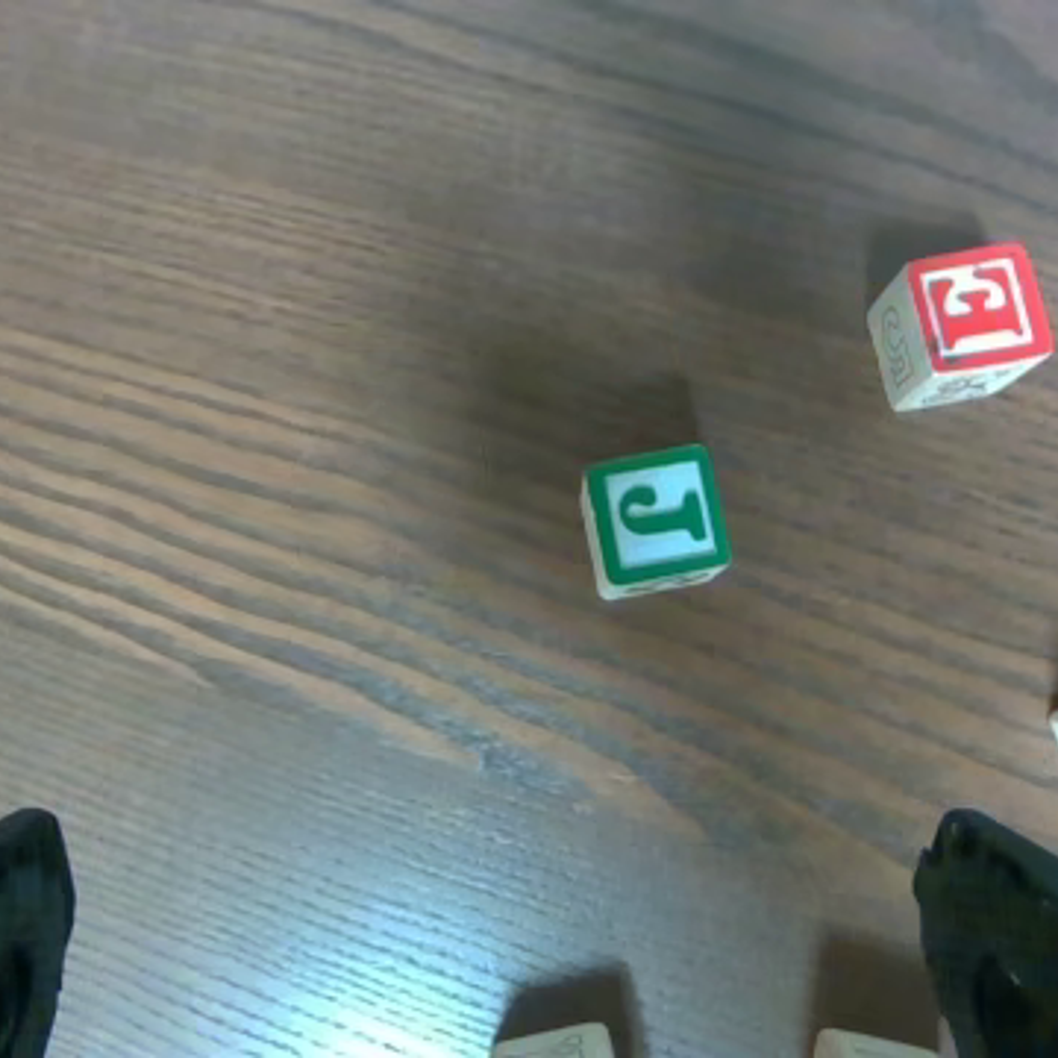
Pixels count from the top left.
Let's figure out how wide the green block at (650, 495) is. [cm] Roughly 3.2 cm.
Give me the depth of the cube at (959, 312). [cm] About 23.2 cm.
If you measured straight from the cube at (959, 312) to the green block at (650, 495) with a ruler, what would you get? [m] It's about 0.088 m.
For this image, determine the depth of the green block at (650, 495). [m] It's 0.228 m away.
